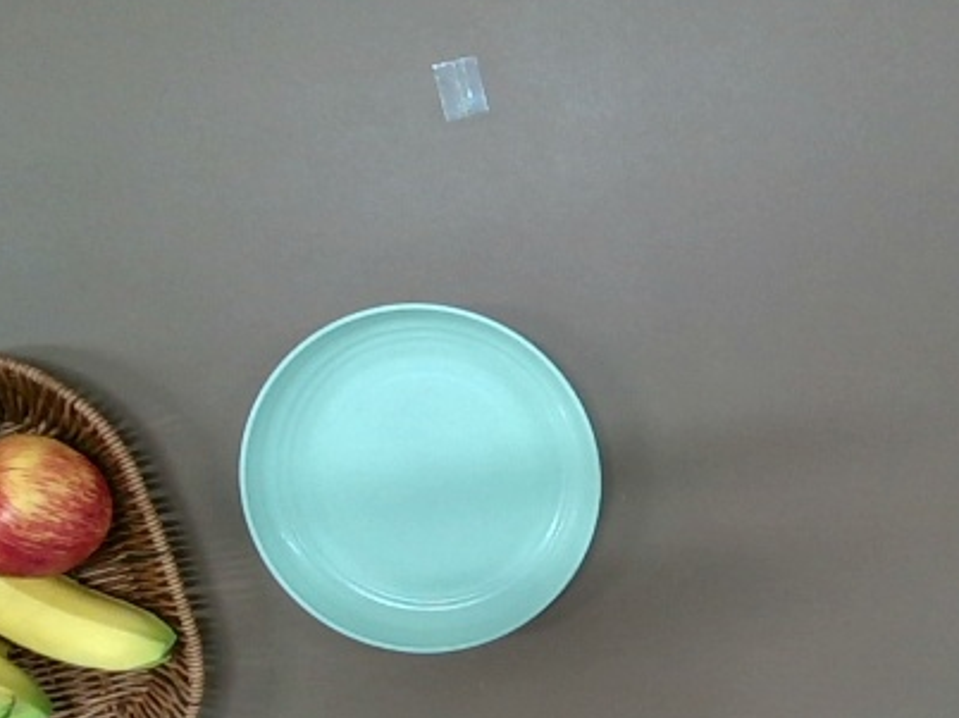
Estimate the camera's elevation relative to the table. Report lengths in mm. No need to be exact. It's 522 mm up.
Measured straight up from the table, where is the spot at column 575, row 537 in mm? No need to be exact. Its height is 18 mm.
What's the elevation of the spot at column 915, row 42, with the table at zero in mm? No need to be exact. It's 0 mm up.
